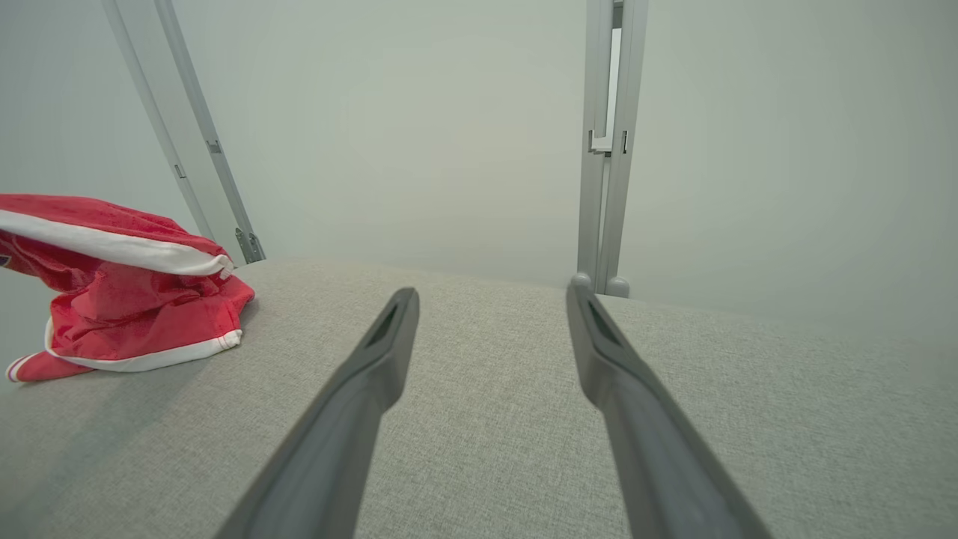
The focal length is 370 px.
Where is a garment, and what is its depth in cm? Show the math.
Location: (127, 299)
Edge pixels: (122, 207), (133, 371)
Span in the image = √((133 − 122)² + (371 − 207)²) = 164 px
True span ≈ 15.7 cm
Depth = focal length × true span ÷ span in the image = 370 × 15.7 ÷ 164 = 35.4 cm
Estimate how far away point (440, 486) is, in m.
0.22
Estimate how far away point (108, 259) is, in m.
0.29
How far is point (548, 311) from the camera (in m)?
0.39
